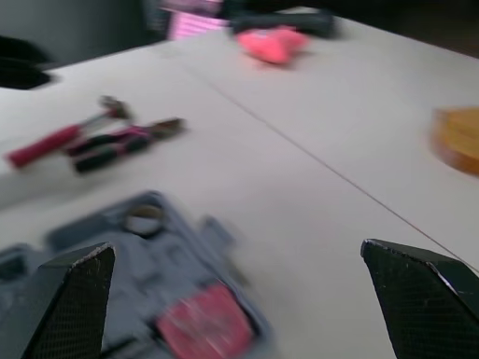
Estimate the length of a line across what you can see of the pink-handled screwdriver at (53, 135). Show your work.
Physical span ≈ 17.1 cm
Opposite edges: (6, 155), (126, 105)
Span in the image = √((126 - 6)² + (155 - 105)²) = 130 px
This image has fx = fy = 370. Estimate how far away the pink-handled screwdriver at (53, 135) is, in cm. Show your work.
Distance from the camera = focal length × physical span / span in the image = 370 × 17.1 / 130 = 48.7 cm
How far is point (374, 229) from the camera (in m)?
0.328
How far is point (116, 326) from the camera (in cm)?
26.7
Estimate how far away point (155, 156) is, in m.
0.439
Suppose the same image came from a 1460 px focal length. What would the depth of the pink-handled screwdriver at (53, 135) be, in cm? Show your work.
Distance from the camera = focal length × physical span / span in the image = 1460 × 17.1 / 130 = 192.0 cm
